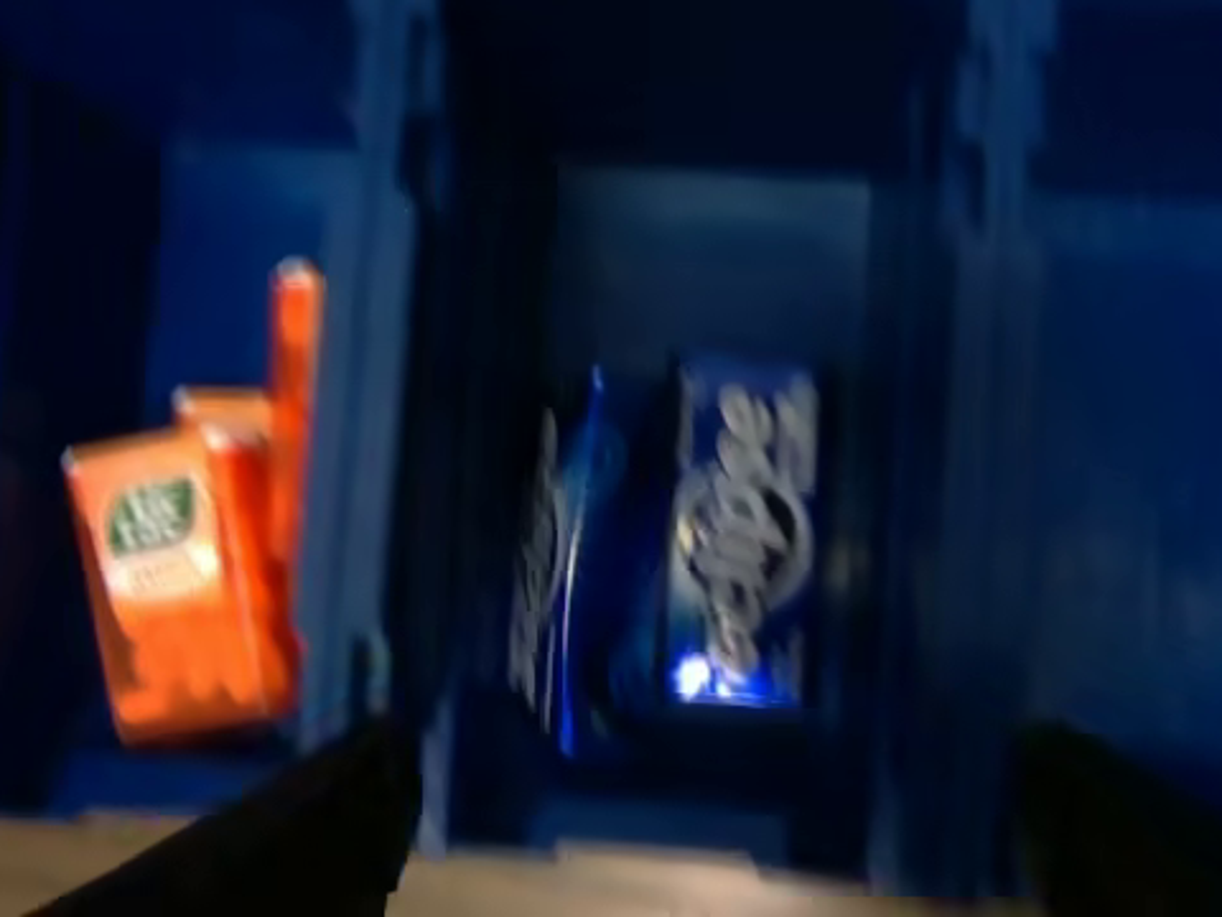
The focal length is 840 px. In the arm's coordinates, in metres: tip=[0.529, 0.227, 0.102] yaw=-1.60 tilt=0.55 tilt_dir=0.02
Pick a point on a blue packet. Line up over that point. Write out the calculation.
Blue packet: at (739, 610)
Going straight down, the gripper lands at: (739, 629)
Error right in the image ≈ 0.000 m
Error up in the image ≈ 0.004 m
Image right, in the arm's axes = (cos(yaw), sin(yaw)) = (cos(-1.60), sin(-1.60)) = (-0.029, -1.000)
Image up, in the arm's axes = (-sin(yaw), cos(yaw)) = (1.000, -0.029)
Move = error right × image right + error up × image up = 0.000 × (-0.029, -1.000) + 0.004 × (1.000, -0.029) = (0.004, 0.000) m
Goal = tip + move = (0.529, 0.227) + (0.004, 0.000) = (0.533, 0.227) m
Distance to move = √(0.004² + 0.000²) = 0.004 m
Lined up before the move (within 0.02 m)? 0.004 < 0.02, so yes
